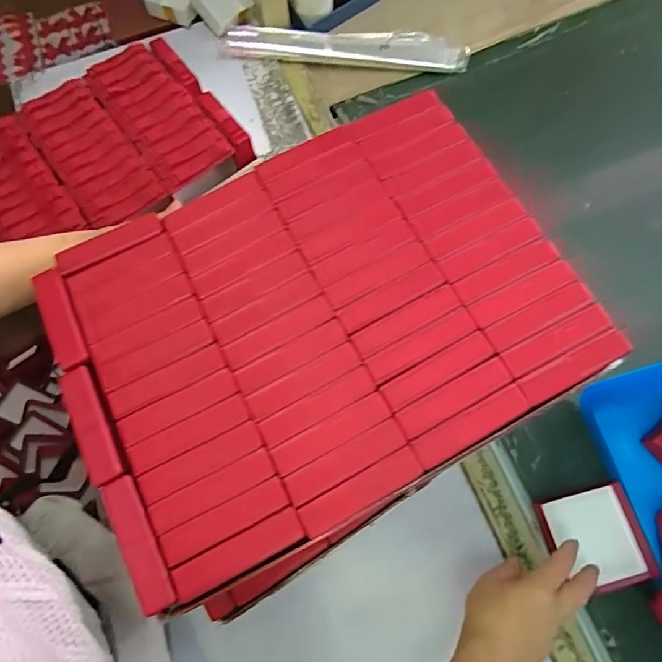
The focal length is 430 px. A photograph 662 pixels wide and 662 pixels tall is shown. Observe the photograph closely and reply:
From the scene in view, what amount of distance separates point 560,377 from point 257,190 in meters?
0.287

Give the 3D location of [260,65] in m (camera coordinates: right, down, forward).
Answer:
(-0.109, -0.411, 0.673)

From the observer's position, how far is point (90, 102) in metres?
0.535

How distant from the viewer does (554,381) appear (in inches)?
12.52

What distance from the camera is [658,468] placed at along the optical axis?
0.459 meters

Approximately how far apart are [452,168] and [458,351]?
169mm

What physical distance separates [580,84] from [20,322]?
1.228 metres

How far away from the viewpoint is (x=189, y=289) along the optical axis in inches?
13.87

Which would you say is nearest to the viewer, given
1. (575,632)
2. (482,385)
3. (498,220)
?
(482,385)

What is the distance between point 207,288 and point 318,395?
127 mm

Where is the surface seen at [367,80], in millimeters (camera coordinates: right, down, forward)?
(56, -385, 666)

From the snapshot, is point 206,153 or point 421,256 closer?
point 421,256

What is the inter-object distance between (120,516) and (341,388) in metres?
0.179

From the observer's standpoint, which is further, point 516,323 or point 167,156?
point 167,156

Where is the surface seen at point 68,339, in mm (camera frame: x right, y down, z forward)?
(-209, 7, 345)

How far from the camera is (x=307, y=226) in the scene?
1.210 feet

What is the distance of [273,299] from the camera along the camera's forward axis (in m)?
0.349

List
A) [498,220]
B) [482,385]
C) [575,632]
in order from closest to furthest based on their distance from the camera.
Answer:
[482,385] → [498,220] → [575,632]

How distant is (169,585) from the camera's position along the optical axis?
0.288 metres

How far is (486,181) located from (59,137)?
0.496m

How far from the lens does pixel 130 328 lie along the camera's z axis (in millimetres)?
345

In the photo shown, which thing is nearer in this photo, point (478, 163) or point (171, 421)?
point (171, 421)

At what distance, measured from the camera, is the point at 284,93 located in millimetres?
654
